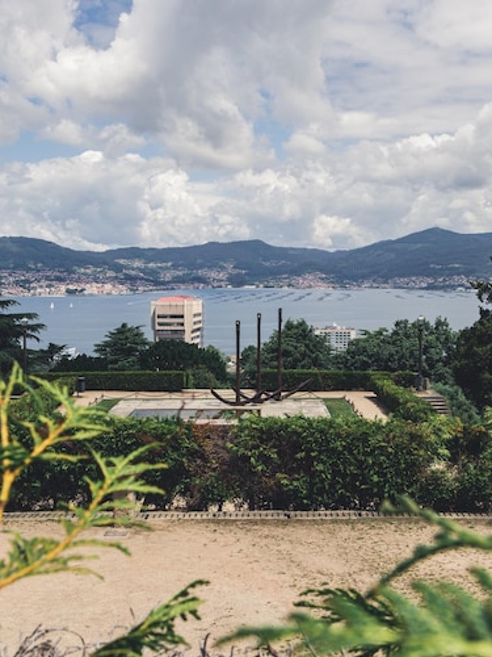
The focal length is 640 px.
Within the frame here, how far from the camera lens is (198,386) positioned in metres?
31.4

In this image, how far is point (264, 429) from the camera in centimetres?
1167

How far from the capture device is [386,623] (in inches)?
80.0

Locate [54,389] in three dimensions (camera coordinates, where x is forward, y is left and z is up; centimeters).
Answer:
(251, 74, -24)

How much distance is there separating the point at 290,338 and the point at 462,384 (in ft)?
43.1

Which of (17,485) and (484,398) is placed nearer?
(17,485)

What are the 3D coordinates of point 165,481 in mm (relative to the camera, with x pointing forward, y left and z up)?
(11736, 1453, -2784)

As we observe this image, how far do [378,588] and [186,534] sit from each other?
346 inches

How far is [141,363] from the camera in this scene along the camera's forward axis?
35.2 meters

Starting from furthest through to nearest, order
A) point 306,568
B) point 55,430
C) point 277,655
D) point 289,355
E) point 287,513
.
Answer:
point 289,355, point 287,513, point 306,568, point 277,655, point 55,430

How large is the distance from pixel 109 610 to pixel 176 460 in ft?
14.4

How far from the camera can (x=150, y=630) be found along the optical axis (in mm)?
2247

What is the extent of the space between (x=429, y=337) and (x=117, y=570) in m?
31.9

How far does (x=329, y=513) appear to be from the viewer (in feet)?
35.9

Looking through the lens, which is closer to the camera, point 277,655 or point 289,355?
point 277,655

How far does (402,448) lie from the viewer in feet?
37.6

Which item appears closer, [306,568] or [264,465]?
[306,568]

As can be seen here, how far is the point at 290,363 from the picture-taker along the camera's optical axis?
38.0 m

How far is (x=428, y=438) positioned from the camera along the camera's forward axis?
38.0 ft

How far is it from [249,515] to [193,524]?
991 millimetres

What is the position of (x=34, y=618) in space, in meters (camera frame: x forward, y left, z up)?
(7.08, 2.31, -3.17)

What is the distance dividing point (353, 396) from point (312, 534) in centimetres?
1837

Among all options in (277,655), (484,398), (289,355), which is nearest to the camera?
(277,655)
